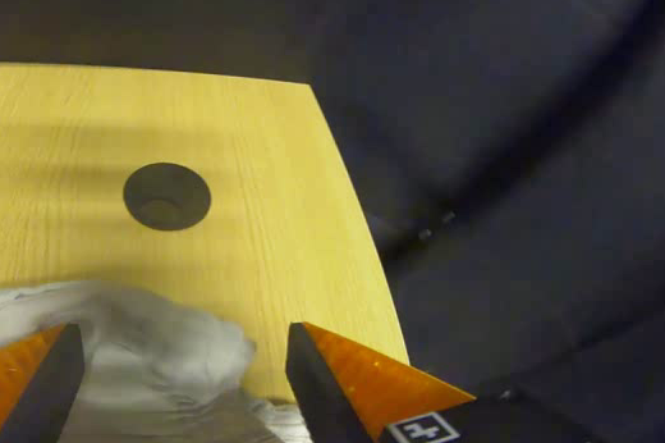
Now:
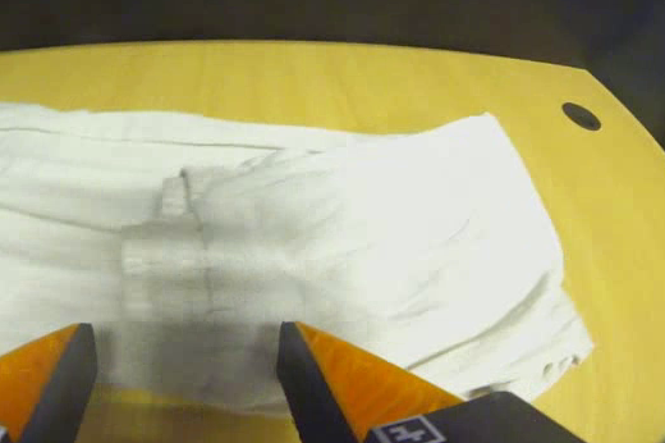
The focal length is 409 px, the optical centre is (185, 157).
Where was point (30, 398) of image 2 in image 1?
on the gripper
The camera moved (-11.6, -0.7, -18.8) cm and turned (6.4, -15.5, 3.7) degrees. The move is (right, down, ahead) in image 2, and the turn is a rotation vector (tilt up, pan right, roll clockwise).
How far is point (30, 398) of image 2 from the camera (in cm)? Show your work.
Match in image 1: it moves with the camera, so can't triangulate
Depth by eye ≈ 8.5 cm
